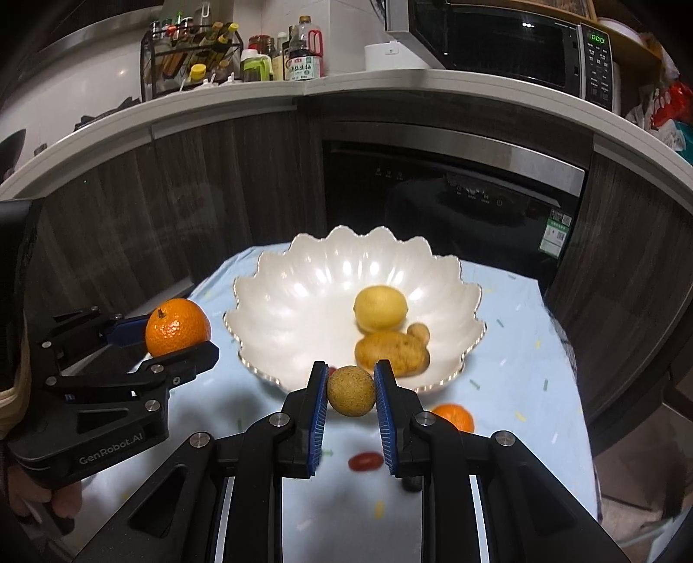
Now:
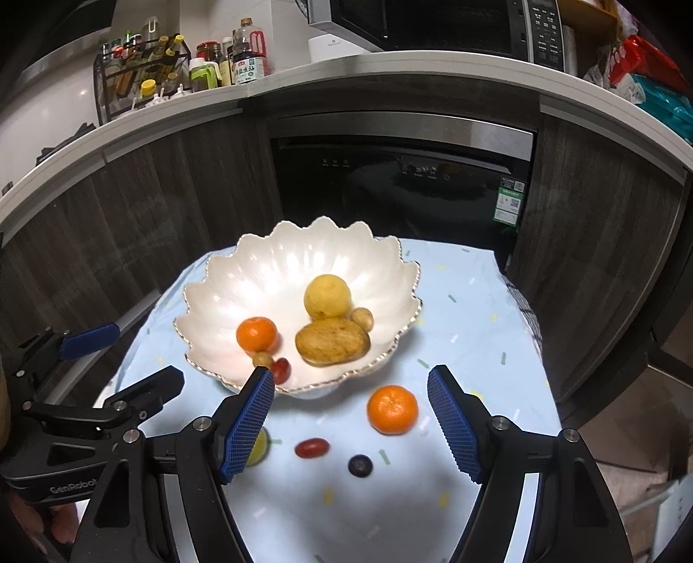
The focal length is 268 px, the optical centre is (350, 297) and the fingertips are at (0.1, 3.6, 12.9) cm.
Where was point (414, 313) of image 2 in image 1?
[479, 335]
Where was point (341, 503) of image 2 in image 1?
[391, 518]
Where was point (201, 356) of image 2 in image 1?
[253, 356]
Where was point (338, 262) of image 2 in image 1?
[394, 274]
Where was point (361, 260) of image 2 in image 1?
[418, 275]
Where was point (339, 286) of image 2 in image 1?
[397, 299]
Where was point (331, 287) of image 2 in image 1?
[388, 299]
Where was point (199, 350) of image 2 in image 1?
[250, 349]
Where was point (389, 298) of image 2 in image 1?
[446, 317]
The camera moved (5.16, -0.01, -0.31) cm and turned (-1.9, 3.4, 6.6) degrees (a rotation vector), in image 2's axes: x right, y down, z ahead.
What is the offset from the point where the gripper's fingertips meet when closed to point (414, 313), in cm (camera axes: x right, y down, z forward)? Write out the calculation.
In image 1: (479, 335)
Lens distortion: too large to triangulate
Depth by eye: about 24.1 cm
Right of the camera = (x - centre x) * depth / focal length = (414 - 350) * 24.1 / 268 = 5.8 cm
Down from the camera = (y - centre y) * depth / focal length = (313 - 297) * 24.1 / 268 = 1.4 cm
From the fingertips = (right, down, depth) - fingertips = (5.8, 1.4, 24.1) - (0.1, 3.6, 12.9) = (5.7, -2.2, 11.2) cm
Between the fingers? no
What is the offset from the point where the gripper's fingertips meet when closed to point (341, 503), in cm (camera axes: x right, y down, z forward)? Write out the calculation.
In image 1: (391, 518)
Lens distortion: too large to triangulate
Depth by eye: about 17.1 cm
Right of the camera: about -0.7 cm
Down from the camera: about 16.9 cm
From the fingertips = (right, down, depth) - fingertips = (-0.7, 16.9, 17.1) - (0.1, 3.6, 12.9) = (-0.8, 13.3, 4.2) cm
Between the fingers? no
